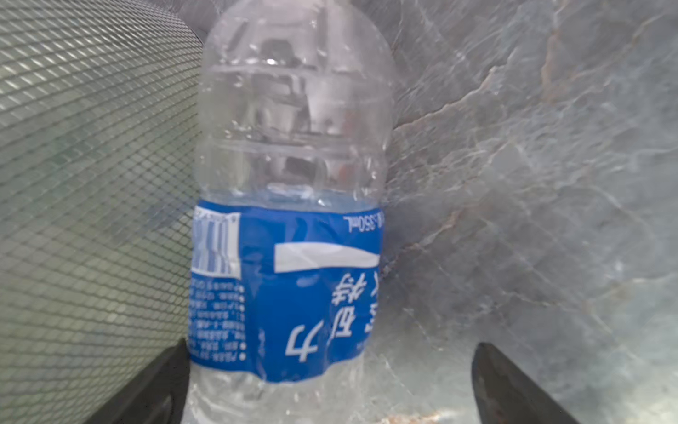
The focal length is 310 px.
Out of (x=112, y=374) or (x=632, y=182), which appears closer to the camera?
(x=632, y=182)

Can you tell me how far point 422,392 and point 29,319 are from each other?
0.132 m

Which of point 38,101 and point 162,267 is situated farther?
point 162,267

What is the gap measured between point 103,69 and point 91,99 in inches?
0.55

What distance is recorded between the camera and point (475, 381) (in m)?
0.098

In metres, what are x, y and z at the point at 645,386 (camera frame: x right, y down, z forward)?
(0.086, 0.046, 0.096)

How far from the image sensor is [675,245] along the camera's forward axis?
3.52 inches

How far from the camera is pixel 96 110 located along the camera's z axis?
97 mm

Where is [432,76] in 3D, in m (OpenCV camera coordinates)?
(0.034, -0.047, 0.115)

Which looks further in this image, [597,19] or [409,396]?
[409,396]

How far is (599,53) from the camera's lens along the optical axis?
0.092 m

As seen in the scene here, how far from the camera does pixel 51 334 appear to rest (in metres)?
0.089

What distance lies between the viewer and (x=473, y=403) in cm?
12.0

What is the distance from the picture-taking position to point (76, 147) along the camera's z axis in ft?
0.298

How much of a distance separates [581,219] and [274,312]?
0.094 m

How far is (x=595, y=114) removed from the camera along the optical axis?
9.4 cm

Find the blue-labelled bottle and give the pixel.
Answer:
[290, 146]

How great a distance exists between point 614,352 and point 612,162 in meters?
0.052
